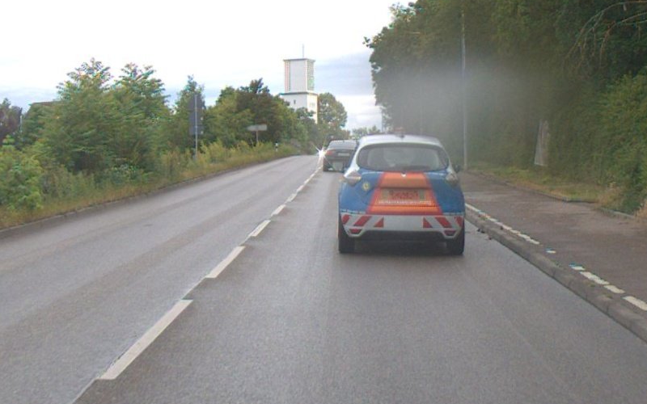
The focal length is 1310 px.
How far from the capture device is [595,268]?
14587 millimetres

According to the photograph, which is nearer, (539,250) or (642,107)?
(539,250)

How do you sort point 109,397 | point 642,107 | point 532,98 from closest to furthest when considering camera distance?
point 109,397 < point 642,107 < point 532,98

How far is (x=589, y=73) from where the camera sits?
35271 millimetres

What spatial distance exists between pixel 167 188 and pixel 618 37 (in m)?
13.4

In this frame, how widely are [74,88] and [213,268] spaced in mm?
18091

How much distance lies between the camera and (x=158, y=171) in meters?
41.7

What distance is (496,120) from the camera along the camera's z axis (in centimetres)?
5872

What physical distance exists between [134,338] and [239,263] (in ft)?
19.8

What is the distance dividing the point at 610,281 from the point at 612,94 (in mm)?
19019

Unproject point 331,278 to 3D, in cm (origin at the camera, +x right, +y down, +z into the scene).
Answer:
(10, 79, 1440)

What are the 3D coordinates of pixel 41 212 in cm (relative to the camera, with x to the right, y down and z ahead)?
(-492, 17, 2300)

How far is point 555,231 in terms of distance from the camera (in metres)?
19.8

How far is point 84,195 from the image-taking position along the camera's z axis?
1090 inches

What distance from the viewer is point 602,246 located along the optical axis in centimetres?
1720

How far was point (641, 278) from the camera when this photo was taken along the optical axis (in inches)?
534

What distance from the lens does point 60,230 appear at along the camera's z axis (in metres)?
21.9

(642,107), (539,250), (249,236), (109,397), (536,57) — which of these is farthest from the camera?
(536,57)

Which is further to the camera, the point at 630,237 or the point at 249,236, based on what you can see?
the point at 249,236

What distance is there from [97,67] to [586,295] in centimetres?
2451

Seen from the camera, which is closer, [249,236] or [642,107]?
[249,236]

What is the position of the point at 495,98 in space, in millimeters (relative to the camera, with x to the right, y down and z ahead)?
(7830, -4466, 59087)

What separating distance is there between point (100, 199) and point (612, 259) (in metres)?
15.7
